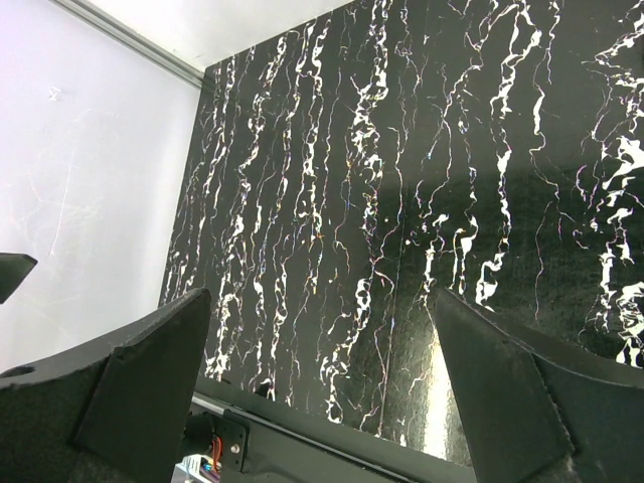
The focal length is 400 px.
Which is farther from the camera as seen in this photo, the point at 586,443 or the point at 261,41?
the point at 261,41

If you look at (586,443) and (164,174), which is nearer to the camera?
(586,443)

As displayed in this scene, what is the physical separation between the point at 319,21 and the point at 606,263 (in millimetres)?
641

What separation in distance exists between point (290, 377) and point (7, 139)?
26.12 inches

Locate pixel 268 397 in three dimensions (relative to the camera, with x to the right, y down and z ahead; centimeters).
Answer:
(-9.3, 24.5, 63.2)

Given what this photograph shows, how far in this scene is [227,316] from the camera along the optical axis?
0.732m

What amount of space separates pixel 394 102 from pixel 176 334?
1.844ft

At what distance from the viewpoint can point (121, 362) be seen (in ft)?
0.281

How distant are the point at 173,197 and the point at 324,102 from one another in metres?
0.472

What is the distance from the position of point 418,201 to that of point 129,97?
0.710 meters

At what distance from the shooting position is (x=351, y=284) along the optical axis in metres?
0.579

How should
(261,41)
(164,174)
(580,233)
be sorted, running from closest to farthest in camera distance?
1. (580,233)
2. (261,41)
3. (164,174)

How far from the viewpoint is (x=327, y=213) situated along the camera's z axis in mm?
635

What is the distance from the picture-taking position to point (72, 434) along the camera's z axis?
6.9 cm

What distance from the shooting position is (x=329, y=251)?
61.7 centimetres

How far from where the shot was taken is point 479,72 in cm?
52.4

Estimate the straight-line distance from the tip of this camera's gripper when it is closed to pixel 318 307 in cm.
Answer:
46.4

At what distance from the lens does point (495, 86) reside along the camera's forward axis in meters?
0.506

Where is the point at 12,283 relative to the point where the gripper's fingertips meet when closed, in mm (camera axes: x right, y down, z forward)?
(-292, 16, 216)

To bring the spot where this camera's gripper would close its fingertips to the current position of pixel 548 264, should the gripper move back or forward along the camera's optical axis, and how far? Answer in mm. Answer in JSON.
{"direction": "forward", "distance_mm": 278}

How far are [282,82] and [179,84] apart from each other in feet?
1.115

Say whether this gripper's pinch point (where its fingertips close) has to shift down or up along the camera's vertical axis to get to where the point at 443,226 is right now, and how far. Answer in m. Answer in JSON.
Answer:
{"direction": "up", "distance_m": 0.044}

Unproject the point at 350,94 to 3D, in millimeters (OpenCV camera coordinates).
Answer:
(41, -255, 660)

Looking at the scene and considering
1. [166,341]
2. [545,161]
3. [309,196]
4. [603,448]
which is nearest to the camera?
[603,448]

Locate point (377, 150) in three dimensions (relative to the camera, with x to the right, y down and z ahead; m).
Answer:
(0.079, -0.145, 0.601)

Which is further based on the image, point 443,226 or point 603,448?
point 443,226

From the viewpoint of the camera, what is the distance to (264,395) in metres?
0.637
